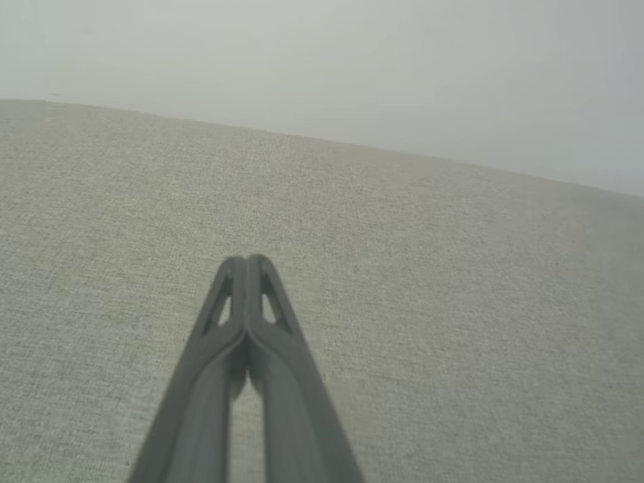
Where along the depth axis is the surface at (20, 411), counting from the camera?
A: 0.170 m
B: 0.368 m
A
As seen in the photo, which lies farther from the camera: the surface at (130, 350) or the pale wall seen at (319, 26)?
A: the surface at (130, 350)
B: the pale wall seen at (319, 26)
B
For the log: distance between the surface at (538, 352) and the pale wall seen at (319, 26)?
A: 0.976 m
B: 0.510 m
B
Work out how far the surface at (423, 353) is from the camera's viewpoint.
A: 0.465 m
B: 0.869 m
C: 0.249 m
C
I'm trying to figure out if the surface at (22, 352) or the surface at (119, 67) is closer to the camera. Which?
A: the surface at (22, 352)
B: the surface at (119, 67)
A
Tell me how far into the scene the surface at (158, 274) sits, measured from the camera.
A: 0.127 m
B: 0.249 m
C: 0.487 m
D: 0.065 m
B
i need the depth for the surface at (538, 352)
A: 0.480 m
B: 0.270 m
B
